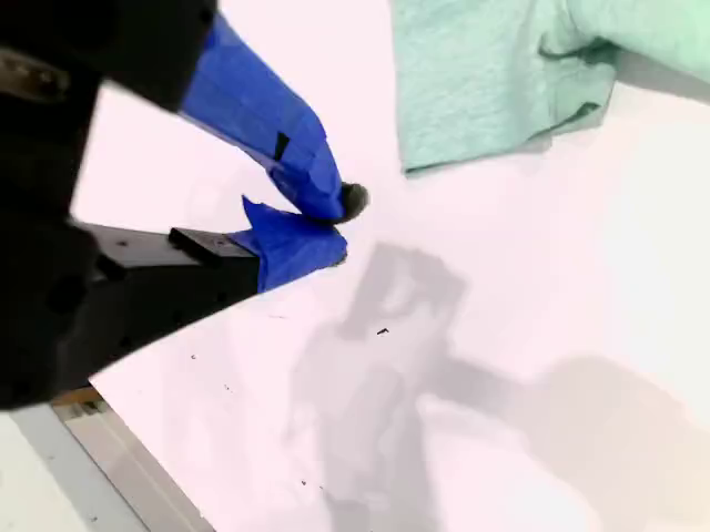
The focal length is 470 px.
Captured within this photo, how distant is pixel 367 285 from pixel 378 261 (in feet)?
0.04

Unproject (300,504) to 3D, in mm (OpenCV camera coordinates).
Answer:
(-33, 114, 202)

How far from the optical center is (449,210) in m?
0.17

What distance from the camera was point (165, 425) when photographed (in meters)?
0.26

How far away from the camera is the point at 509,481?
152 millimetres

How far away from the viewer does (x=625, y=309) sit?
5.37 inches

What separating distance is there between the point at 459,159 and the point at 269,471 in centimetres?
16.9

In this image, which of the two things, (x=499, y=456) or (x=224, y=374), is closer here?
(x=499, y=456)

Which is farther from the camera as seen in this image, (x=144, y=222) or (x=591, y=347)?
(x=144, y=222)

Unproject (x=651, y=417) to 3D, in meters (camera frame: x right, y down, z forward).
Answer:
(0.073, 0.047, 0.131)

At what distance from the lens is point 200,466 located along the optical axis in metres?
0.24

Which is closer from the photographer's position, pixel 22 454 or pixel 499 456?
pixel 499 456

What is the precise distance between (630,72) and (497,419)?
12.2 cm

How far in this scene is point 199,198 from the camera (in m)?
0.26

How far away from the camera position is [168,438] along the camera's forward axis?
0.858 ft

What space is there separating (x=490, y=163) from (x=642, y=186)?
47 millimetres

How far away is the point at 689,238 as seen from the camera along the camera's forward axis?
0.13 meters

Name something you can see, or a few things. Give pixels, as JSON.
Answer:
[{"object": "tshirt", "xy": [487, 78]}]
